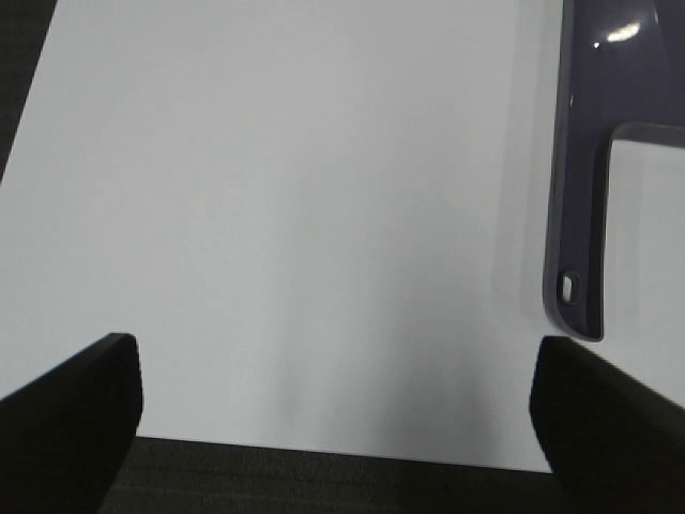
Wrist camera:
Operator: Looking at this photo, what's the depth of the surface at x=491, y=317?
a. 31.4 centimetres b. 7.3 centimetres c. 3.5 centimetres d. 15.1 centimetres
Robot: a
Operator: From the camera, how far is the surface at x=591, y=80?
a. 33.6 centimetres b. 64.4 centimetres
Robot: a
Operator: How far off is the surface at x=300, y=20 from whoever took this picture?
a. 15.6 centimetres b. 23.7 centimetres c. 10.3 centimetres d. 36.0 centimetres
Robot: d
Operator: Which is closer: the surface at x=89, y=379, the surface at x=197, y=247?
a. the surface at x=197, y=247 b. the surface at x=89, y=379
Robot: b
Operator: The surface at x=300, y=20 from the surface at x=491, y=317, distance?
a. 10.7 centimetres b. 23.1 centimetres
Robot: b
Operator: Checking: how far is the surface at x=127, y=201 from the surface at x=591, y=80?
a. 52.8 centimetres b. 17.3 centimetres c. 30.2 centimetres
Robot: c
Operator: Distance, the surface at x=197, y=247 to the surface at x=89, y=379?
a. 23.7 centimetres b. 35.8 centimetres
Robot: a
Operator: Checking: how far is the surface at x=127, y=201 from my camera right now?
a. 94.6 centimetres b. 56.4 centimetres c. 33.6 centimetres
Robot: c
